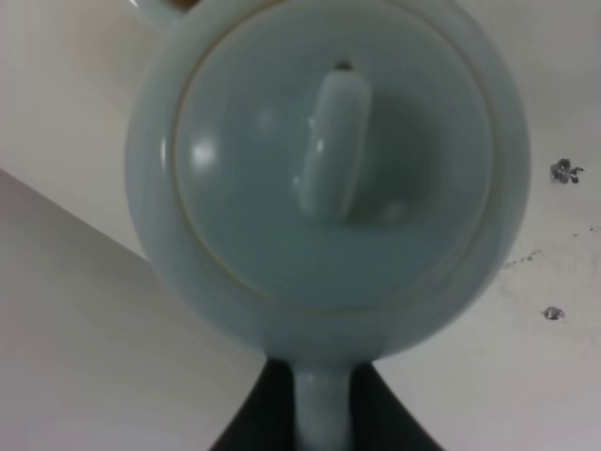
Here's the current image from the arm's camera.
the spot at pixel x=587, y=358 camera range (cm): 31
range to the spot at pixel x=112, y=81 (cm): 29
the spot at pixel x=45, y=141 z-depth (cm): 36
